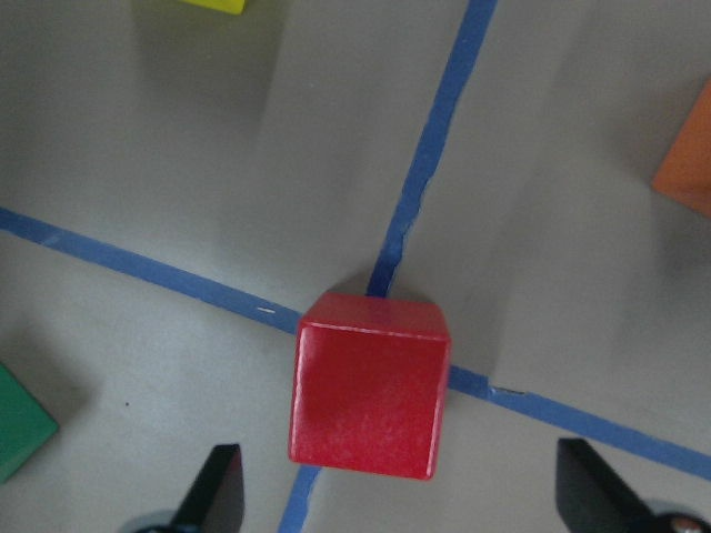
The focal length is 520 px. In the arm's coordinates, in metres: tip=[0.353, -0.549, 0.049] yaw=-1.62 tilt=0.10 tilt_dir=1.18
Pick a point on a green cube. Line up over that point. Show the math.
Green cube: at (28, 426)
Spot straight below the gripper: (396, 445)
Gap right in the picture ≈ -0.158 m
Gap up in the picture ≈ -0.012 m (measured parallel to the ground, though from here the point appears above the landing spot)
Picture right, in the arm's axes = (cos(yaw), sin(yaw)) = (cos(-1.62), sin(-1.62)) = (-0.049, -0.999)
Picture up, in the arm's axes = (-sin(yaw), cos(yaw)) = (0.999, -0.049)
Move = gap right × picture right + gap up × picture up = -0.158 × (-0.049, -0.999) + (-0.012) × (0.999, -0.049) = (-0.004, 0.158) m
Target = tip + move = (0.353, -0.549) + (-0.004, 0.158) = (0.349, -0.391) m
Length of the move = √((-0.004)² + 0.158²) = 0.158 m
Lined up to begin with (within 0.02 m)? 0.158 ≥ 0.02, so no
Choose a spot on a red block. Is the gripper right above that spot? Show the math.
Red block: at (371, 371)
Spot straight below the gripper: (396, 445)
Gap right in the picture ≈ -0.007 m
Gap up in the picture ≈ 0.024 m
Picture right, in the arm's axes = (cos(yaw), sin(yaw)) = (cos(-1.62), sin(-1.62)) = (-0.049, -0.999)
Picture up, in the arm's axes = (-sin(yaw), cos(yaw)) = (0.999, -0.049)
Move = gap right × picture right + gap up × picture up = -0.007 × (-0.049, -0.999) + 0.024 × (0.999, -0.049) = (0.024, 0.006) m
Target = tip + move = (0.353, -0.549) + (0.024, 0.006) = (0.377, -0.543) m
Length of the move = √(0.024² + 0.006²) = 0.025 m
Lined up (within 0.02 m)? 0.025 ≥ 0.02, so no
